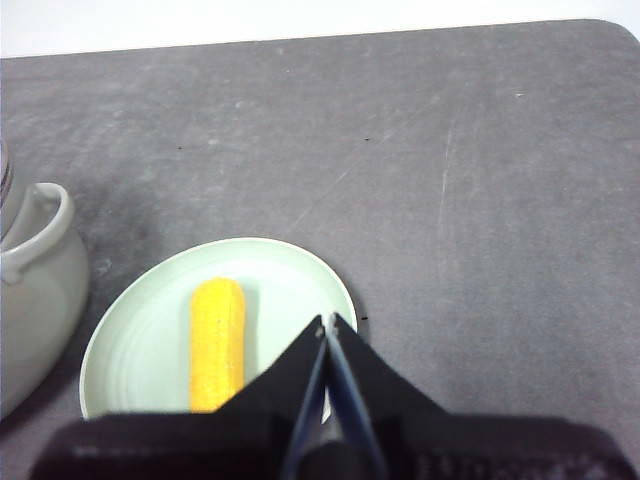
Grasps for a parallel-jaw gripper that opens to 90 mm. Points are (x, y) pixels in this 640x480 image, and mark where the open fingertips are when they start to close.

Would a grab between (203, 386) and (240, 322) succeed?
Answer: No

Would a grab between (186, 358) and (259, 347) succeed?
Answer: Yes

